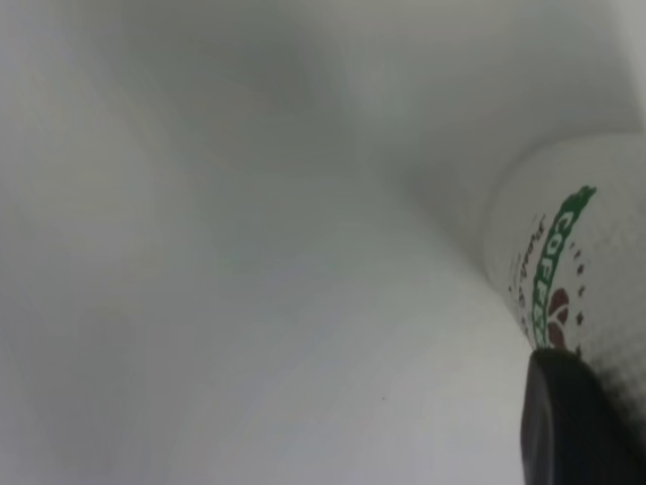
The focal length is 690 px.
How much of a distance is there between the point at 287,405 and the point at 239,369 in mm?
20

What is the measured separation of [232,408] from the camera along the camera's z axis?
0.23m

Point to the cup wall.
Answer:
(622, 257)

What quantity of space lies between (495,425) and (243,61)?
0.488ft

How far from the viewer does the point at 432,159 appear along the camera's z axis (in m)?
0.22

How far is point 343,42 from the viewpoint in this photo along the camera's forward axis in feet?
0.68

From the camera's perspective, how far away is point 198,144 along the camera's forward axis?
0.21 m

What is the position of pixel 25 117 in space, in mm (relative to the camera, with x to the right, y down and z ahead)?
(-86, -36, 205)

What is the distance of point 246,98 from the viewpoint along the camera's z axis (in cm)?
20.9

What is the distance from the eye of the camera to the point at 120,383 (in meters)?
0.23

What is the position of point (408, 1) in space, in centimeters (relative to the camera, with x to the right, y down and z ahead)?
(2.5, -7.2, 20.7)

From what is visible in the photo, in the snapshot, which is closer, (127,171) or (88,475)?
(127,171)

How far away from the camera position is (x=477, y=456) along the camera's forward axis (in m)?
0.24

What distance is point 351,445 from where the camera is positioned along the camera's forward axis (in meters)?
0.24

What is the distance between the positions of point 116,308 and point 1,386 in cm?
4.4

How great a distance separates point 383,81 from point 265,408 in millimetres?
113

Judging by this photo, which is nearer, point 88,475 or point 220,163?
point 220,163
